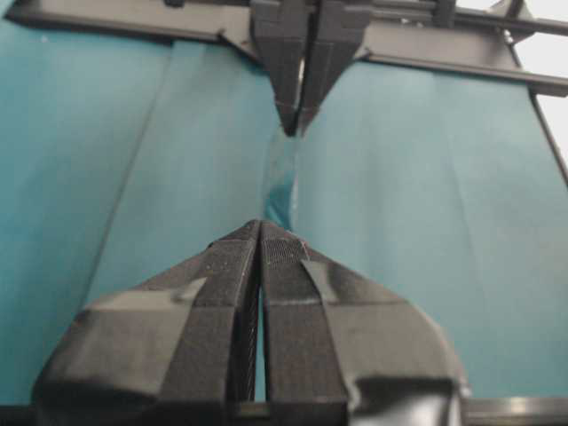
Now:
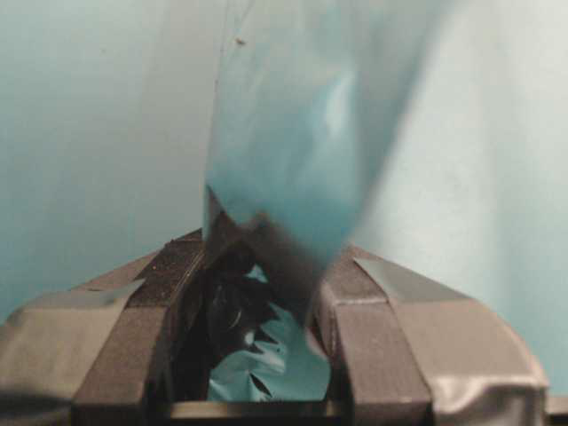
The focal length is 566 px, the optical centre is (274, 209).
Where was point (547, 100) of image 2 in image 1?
[395, 243]
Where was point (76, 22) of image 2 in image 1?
[194, 210]
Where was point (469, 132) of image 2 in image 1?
[359, 256]
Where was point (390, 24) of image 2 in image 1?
[328, 210]
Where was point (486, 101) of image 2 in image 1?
[368, 243]
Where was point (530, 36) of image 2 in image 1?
[391, 215]
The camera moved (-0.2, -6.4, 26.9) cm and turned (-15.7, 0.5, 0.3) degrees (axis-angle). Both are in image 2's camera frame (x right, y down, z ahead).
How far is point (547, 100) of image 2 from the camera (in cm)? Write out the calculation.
Match in image 1: (395, 243)
Lens distortion: small
Without the rotation = (395, 243) rotated by (15.7, -0.5, -0.3) degrees = (392, 85)
Parallax in x = 392 - 547 = -155 px
Pixels from centre = 392 - 274 = 118 px
Depth = (focal length * move right - pixels from centre * move ahead) / parallax = (566 * (-0.2) - 118 * 26.9) / (-155) = (-113.2 - 3174.2) / (-155) = -3287.4 / (-155) = 21.2 cm
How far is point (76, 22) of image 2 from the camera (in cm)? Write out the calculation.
Match in image 1: (194, 210)
Lens distortion: small
Without the rotation = (194, 210) rotated by (15.7, -0.5, -0.3) degrees = (185, 51)
Parallax in x = 185 - 76 = 109 px
Pixels from centre = 185 - 274 = -89 px
Depth = (focal length * move right - pixels from centre * move ahead) / parallax = (566 * (-0.2) - (-89) * 26.9) / 109 = (-113.2 - (-2394.1)) / 109 = 2280.9 / 109 = 20.9 cm
